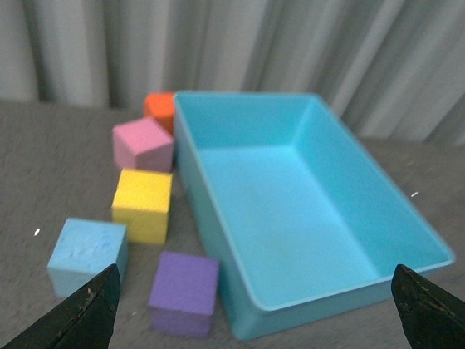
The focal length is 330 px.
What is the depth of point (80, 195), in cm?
42.6
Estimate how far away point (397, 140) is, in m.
0.73
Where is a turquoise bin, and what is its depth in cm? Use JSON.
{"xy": [308, 228], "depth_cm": 47.1}
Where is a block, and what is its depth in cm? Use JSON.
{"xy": [184, 286], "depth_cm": 30.1}
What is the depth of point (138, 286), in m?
0.36
